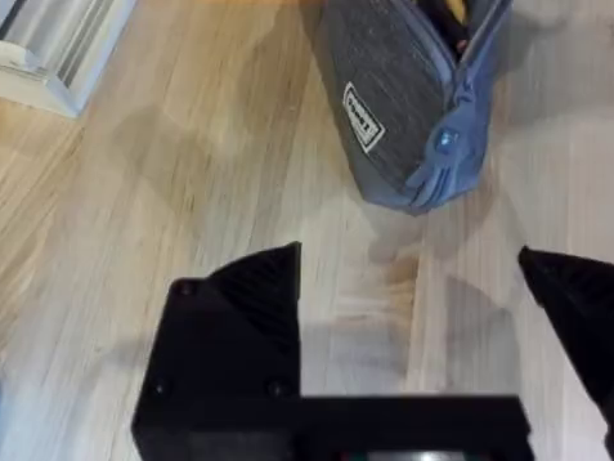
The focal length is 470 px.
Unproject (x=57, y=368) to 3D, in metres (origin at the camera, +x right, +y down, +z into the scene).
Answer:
(-0.144, 0.080, 0.268)

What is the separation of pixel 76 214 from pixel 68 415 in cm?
11.9

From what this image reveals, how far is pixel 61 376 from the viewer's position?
0.877 ft

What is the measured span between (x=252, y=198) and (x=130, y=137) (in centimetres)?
9.2

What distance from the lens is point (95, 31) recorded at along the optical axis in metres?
0.320

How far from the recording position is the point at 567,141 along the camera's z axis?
0.320 metres

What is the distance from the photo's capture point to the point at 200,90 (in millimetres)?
322

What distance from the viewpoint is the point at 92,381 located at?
267 millimetres

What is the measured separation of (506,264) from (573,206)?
0.062 metres

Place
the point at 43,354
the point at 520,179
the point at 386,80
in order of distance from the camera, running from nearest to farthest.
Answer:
the point at 386,80 → the point at 43,354 → the point at 520,179

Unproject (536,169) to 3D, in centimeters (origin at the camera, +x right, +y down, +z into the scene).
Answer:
(15.2, -4.1, 31.3)

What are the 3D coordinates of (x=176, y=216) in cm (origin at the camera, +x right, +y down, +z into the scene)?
(-8.2, -0.9, 29.6)

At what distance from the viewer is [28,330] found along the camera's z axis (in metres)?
0.274

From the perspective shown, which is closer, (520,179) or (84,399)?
(84,399)

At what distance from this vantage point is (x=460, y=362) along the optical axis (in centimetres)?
27.6

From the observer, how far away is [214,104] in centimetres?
31.9

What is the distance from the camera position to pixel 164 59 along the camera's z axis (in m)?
0.328

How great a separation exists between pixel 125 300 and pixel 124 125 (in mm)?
117

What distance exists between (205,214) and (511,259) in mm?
195

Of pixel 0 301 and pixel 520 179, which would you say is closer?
pixel 0 301

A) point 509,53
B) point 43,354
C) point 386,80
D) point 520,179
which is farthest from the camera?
point 509,53

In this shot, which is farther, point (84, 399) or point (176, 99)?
point (176, 99)

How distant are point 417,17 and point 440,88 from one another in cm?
3.7
